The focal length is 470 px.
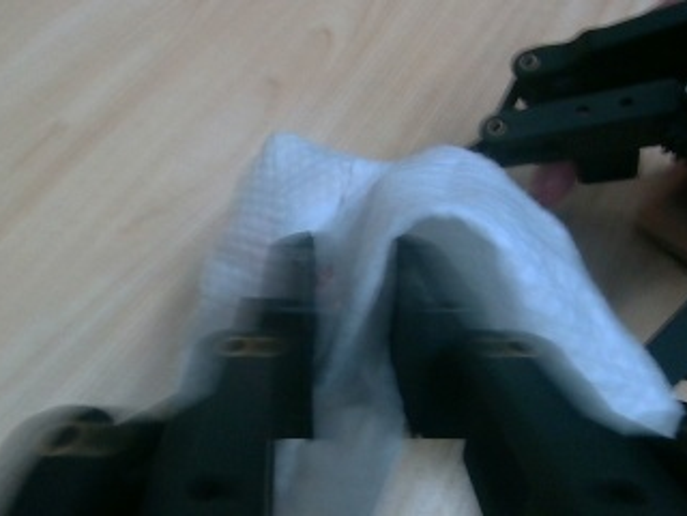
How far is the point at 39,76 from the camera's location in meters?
0.202

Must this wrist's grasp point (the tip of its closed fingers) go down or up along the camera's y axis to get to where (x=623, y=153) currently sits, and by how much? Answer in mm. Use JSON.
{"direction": "up", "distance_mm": 41}

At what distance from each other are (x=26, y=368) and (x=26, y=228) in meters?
0.055

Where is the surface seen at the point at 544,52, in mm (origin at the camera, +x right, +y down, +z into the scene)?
(61, -62, 146)

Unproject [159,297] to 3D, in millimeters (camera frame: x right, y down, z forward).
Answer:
(-67, 15, 166)

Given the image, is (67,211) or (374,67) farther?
(374,67)

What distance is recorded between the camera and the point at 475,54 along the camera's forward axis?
0.233m

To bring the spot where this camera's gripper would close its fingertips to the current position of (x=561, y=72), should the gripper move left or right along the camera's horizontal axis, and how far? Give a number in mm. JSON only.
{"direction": "right", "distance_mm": 64}

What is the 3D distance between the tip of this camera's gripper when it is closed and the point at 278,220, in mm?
24

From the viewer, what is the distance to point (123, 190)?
182 millimetres

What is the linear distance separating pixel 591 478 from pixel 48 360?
165 mm

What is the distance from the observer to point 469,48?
234 millimetres

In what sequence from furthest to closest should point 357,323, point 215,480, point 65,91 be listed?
1. point 65,91
2. point 357,323
3. point 215,480

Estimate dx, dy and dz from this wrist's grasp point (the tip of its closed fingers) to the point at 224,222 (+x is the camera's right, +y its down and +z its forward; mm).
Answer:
(-48, -22, 67)

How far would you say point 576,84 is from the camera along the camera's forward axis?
147mm

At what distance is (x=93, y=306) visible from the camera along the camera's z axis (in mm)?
162

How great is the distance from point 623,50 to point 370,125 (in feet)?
0.321

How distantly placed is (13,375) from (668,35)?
8.78 inches

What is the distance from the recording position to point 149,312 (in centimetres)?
16.3

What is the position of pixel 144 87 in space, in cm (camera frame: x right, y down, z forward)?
(-9.0, -7.8, 20.5)

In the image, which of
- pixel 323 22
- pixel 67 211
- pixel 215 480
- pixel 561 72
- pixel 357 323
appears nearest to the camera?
pixel 215 480

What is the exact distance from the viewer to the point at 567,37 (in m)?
0.244

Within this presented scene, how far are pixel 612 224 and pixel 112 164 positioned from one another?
208 millimetres

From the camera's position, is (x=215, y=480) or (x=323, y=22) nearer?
(x=215, y=480)

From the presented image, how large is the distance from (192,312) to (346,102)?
11.7 centimetres

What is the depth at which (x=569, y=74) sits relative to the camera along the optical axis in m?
0.145
